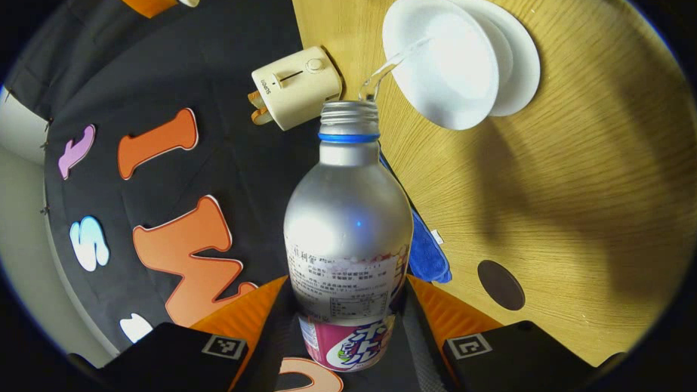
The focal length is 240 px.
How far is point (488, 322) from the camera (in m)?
0.07
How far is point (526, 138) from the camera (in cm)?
12.0
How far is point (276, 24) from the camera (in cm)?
49.3
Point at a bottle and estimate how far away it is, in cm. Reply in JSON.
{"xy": [349, 210], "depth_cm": 8.6}
